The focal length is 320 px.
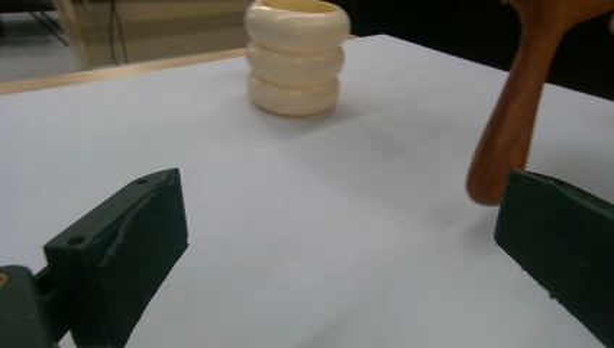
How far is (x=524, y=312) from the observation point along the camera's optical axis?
172 millimetres

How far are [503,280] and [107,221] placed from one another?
20.9cm

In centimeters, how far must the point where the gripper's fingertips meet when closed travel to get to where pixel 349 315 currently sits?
9.0

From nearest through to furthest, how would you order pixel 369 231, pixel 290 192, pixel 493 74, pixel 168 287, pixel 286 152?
pixel 168 287
pixel 369 231
pixel 290 192
pixel 286 152
pixel 493 74

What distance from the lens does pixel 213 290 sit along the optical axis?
17.0cm

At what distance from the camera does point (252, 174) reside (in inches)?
9.94

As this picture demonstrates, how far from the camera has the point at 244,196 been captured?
0.761 feet

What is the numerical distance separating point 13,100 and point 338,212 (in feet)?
1.150

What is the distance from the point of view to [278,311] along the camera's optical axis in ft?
0.536

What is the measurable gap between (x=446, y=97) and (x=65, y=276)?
0.436 meters

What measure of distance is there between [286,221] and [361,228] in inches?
2.03

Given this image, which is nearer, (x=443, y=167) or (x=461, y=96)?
(x=443, y=167)

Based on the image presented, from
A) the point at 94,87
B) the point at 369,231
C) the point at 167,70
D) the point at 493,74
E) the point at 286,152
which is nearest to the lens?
the point at 369,231

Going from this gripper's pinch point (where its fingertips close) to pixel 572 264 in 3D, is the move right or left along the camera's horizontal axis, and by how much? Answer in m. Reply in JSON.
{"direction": "right", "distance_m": 0.052}

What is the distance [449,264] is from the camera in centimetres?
19.5

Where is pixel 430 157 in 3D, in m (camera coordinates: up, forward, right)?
(0.016, 0.293, 0.115)

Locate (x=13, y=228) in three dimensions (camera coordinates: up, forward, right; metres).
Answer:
(-0.033, 0.192, -0.181)

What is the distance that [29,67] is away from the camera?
210.1cm

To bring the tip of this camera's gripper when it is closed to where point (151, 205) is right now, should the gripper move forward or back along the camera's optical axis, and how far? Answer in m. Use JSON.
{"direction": "back", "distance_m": 0.038}

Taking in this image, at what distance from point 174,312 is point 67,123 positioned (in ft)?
0.782

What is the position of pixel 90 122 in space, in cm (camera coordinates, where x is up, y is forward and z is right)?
(4.9, 29.8, -20.7)

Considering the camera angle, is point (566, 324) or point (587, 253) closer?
point (587, 253)

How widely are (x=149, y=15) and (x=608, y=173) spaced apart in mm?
1602

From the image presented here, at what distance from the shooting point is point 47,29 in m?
2.634

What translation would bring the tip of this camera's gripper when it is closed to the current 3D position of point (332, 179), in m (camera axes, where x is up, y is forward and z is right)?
(-0.002, 0.144, 0.010)

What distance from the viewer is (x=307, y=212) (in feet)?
0.732

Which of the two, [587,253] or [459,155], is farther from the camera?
[459,155]
